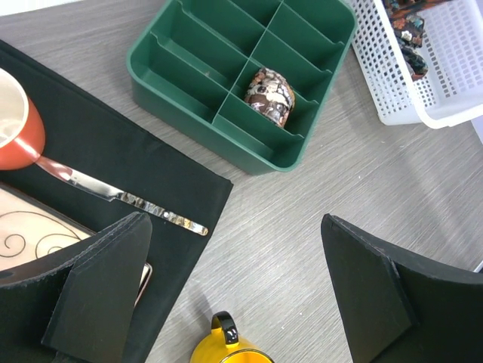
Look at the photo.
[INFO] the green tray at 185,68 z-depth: 36.5 cm
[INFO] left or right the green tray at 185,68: left
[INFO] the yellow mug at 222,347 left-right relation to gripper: left
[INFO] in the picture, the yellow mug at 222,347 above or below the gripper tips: below
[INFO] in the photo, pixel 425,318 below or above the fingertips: below
